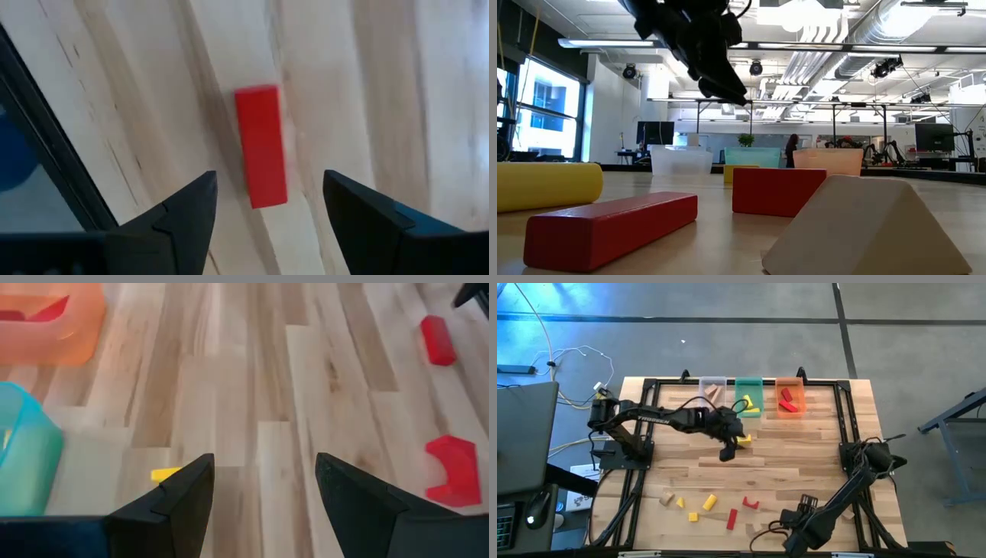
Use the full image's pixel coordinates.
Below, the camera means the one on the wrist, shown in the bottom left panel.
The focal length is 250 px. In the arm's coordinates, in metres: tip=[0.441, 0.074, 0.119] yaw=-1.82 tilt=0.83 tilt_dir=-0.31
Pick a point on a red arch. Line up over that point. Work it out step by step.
Red arch: at (452, 470)
Going straight down, the gripper lands at: (248, 510)
Offset right in the image ≈ 0.203 m
Offset up in the image ≈ 0.038 m
Image right, in the arm's axes = (cos(yaw), sin(yaw)) = (cos(-1.82), sin(-1.82)) = (-0.247, -0.969)
Image up, in the arm's axes = (-sin(yaw), cos(yaw)) = (0.969, -0.247)
Move = offset right * image right + offset up * image up = 0.203 * (-0.247, -0.969) + 0.038 * (0.969, -0.247) = (-0.013, -0.206) m
Goal = tip + move = (0.441, 0.074) + (-0.013, -0.206) = (0.428, -0.132) m
Length of the move = sqrt((-0.013)^2 + (-0.206)^2) = 0.206 m
Lined up before the move (within 0.02 m)? 0.206 >= 0.02, so no
